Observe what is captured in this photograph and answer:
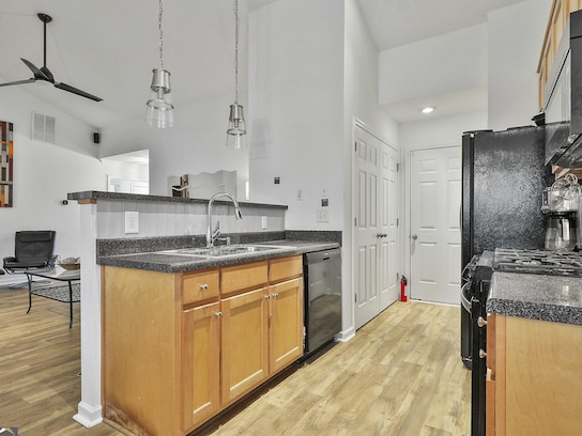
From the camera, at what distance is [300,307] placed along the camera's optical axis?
246cm

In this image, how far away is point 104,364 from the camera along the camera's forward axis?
1820 millimetres

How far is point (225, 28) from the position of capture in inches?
159

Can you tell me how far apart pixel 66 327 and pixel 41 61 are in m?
3.90

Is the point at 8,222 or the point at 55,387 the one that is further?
the point at 8,222

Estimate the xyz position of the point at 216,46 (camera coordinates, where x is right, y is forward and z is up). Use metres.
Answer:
(-0.93, 4.36, 2.14)

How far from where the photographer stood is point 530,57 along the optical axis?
3.09m

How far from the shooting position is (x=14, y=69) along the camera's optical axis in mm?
5233

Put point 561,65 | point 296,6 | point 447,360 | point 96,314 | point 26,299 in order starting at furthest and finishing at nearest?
point 26,299 > point 296,6 > point 447,360 > point 96,314 > point 561,65

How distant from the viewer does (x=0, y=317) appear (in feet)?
12.2

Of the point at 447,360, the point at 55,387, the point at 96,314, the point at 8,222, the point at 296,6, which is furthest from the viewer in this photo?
the point at 8,222

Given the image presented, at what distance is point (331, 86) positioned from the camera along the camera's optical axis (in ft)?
10.2

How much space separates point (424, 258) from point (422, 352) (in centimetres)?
193

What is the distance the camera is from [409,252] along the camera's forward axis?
4604 millimetres

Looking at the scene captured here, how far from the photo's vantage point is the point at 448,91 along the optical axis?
3566mm

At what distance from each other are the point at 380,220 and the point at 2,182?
5.77 metres

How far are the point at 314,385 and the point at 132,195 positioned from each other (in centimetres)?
161

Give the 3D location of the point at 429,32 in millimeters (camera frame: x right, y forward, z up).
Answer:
(1439, 3629, 1926)

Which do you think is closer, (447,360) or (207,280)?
(207,280)

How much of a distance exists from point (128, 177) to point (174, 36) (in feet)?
13.8

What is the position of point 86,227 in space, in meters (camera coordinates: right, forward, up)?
(-1.05, 1.79, -0.05)

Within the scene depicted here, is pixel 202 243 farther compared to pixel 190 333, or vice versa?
pixel 202 243

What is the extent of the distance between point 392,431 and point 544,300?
4.38 ft
